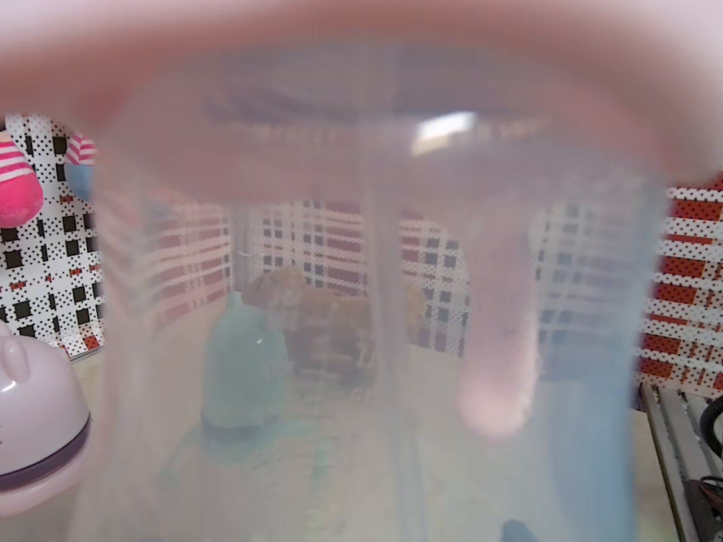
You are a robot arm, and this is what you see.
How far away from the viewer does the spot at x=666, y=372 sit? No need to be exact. 606 millimetres
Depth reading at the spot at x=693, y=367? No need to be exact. 594 millimetres
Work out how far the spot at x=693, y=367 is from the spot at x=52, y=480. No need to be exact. 708 millimetres
